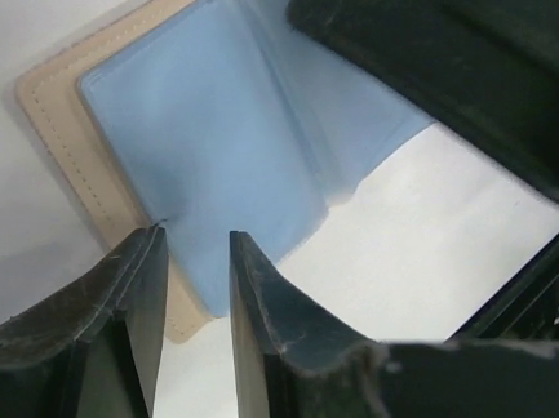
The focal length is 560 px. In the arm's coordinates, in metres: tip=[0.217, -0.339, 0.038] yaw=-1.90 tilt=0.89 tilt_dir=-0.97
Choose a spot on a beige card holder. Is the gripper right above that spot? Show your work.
Beige card holder: pixel (47, 88)
Where the gripper would land: (146, 218)
Gap right in the image ~ -0.028 m
Gap up in the image ~ 0.040 m
Image right, in the arm's axes = (cos(yaw), sin(yaw)) = (cos(-1.90), sin(-1.90)) = (-0.323, -0.946)
Image up, in the arm's axes = (-sin(yaw), cos(yaw)) = (0.946, -0.323)
Move = gap right * image right + gap up * image up = -0.028 * (-0.323, -0.946) + 0.040 * (0.946, -0.323) = (0.047, 0.014) m
Goal = tip + move = (0.217, -0.339) + (0.047, 0.014) = (0.264, -0.325) m
Distance to move = sqrt(0.047**2 + 0.014**2) = 0.049 m
Lined up (within 0.02 m)? 0.049 >= 0.02, so no
